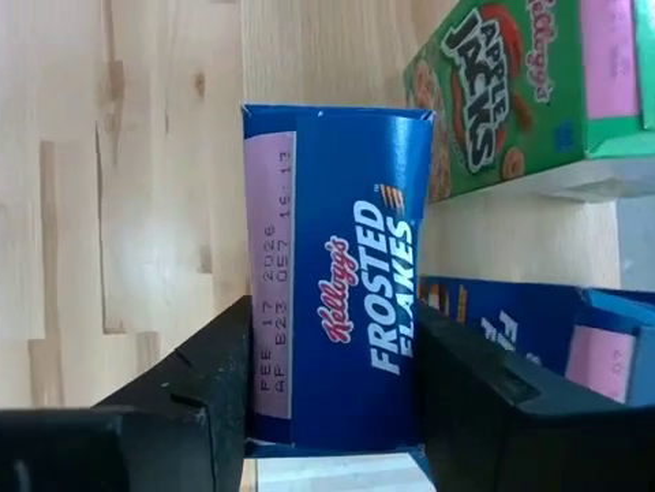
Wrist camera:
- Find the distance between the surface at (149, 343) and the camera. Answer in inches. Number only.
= 13.5
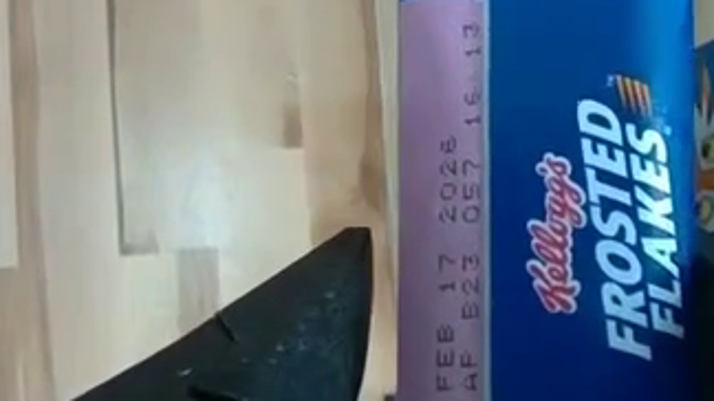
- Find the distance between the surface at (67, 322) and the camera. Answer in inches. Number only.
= 14.0
